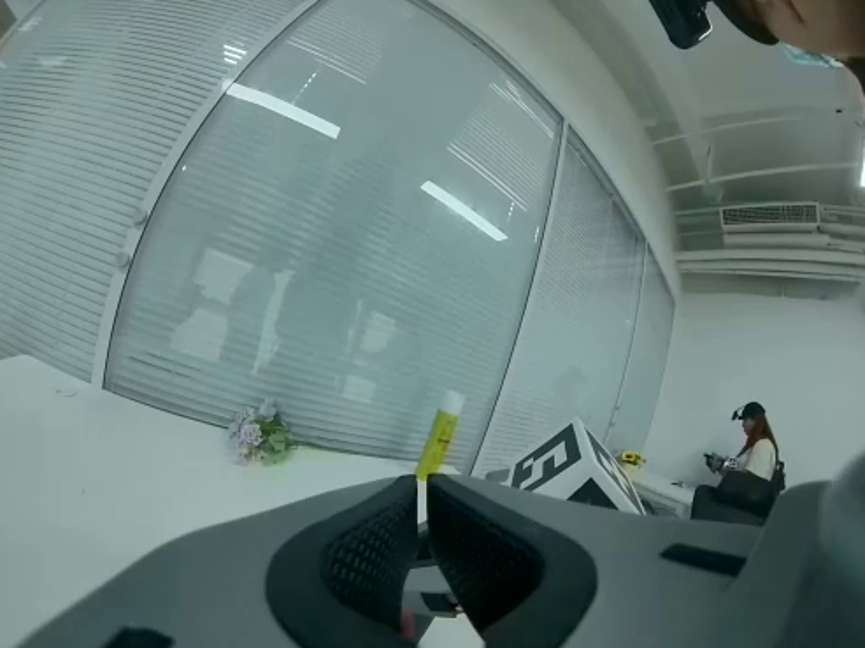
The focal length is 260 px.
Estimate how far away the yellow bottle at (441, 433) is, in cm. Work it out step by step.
Real size ≈ 23.6 cm
Opposite edges: (425, 479), (457, 393)
Size in pixels = √((457 − 425)² + (479 − 393)²) = 92 px
Depth = focal length × real size ÷ size in pixels = 260 × 23.6 ÷ 92 = 66.7 cm
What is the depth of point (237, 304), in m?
0.508
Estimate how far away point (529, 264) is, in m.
0.879
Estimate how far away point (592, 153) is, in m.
1.022
